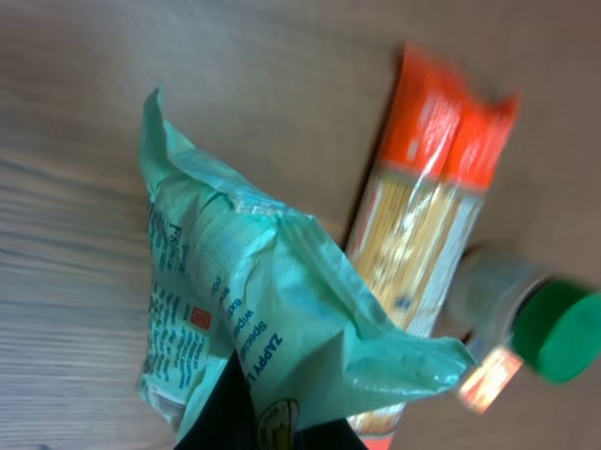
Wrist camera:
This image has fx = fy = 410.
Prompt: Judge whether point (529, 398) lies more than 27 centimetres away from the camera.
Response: Yes

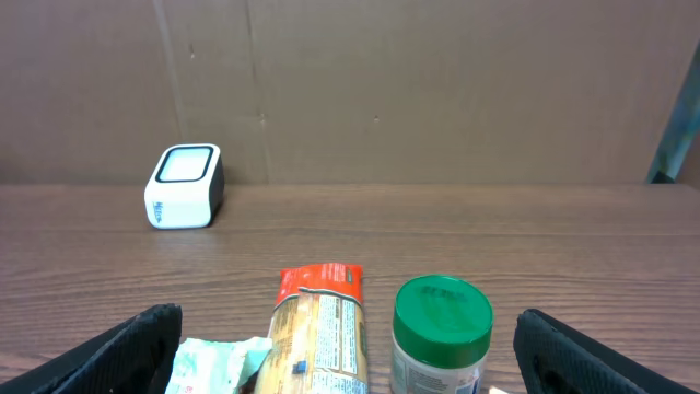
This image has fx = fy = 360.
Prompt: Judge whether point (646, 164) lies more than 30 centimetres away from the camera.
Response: Yes

